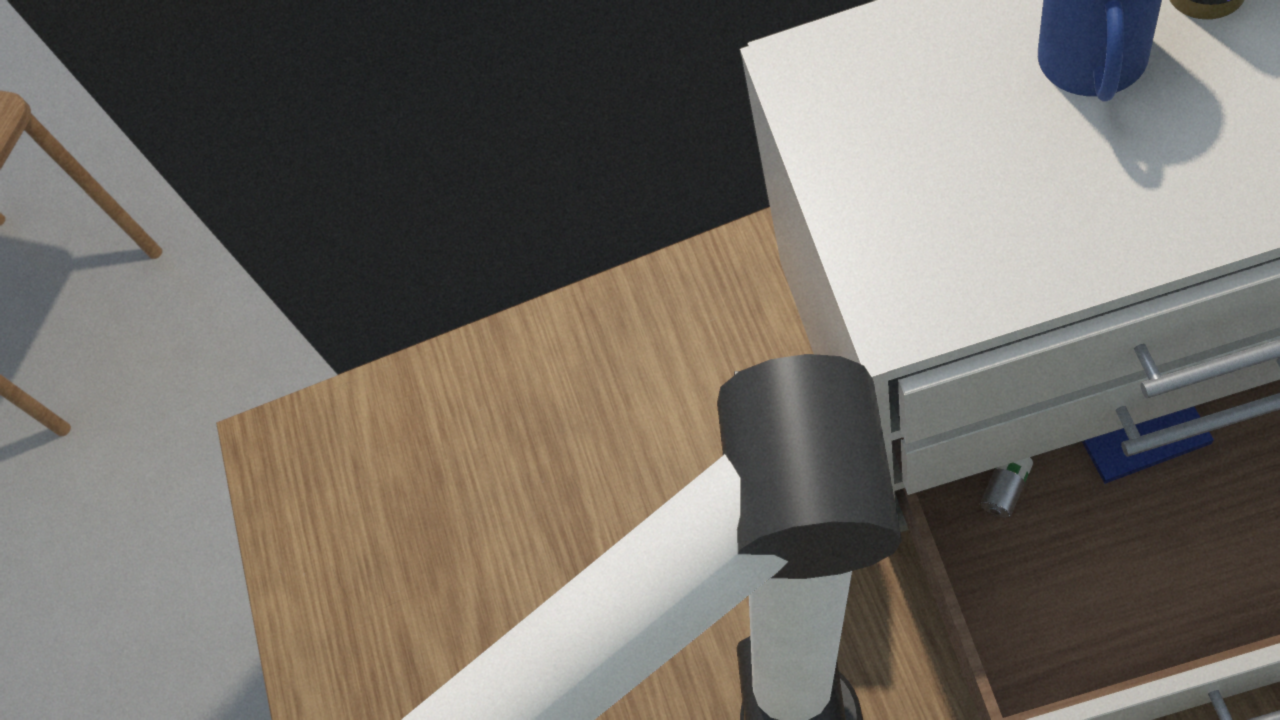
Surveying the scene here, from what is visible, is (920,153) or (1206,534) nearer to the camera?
(920,153)

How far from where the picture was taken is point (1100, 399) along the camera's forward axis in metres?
0.940

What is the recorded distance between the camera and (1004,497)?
1.066m

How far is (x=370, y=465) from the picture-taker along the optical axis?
1235 millimetres

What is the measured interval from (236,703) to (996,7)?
1.682 meters

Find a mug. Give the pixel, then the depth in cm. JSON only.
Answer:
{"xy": [1088, 39], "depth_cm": 85.8}

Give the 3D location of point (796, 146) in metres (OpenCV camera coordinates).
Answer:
(0.109, -0.148, 0.932)

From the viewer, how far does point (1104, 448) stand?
108.5cm

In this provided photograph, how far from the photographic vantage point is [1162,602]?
3.384 feet

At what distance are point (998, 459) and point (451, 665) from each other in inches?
19.07

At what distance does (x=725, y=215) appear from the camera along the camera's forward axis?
6.080ft

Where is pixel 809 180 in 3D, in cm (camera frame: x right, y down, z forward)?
(11.6, -12.3, 91.8)

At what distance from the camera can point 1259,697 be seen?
1004mm

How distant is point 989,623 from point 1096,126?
0.395 metres

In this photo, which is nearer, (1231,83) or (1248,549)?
(1231,83)

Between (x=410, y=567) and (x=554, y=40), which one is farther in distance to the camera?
(x=554, y=40)

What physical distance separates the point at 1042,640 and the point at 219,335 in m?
1.810

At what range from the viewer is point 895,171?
90.9cm
